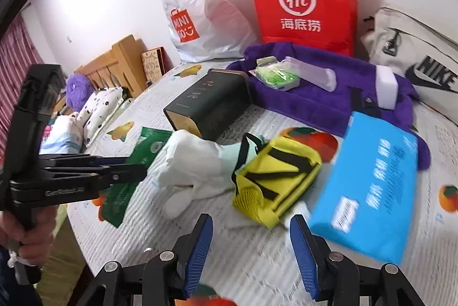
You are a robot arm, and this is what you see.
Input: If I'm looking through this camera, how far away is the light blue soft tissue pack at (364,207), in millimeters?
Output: 132 millimeters.
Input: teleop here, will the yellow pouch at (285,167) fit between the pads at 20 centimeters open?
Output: Yes.
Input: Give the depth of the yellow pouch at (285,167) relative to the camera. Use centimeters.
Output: 21.6 centimeters.
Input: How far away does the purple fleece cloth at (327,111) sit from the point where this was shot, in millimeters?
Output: 239 millimeters.
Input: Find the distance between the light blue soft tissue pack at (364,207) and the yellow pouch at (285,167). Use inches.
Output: 4.0 inches.
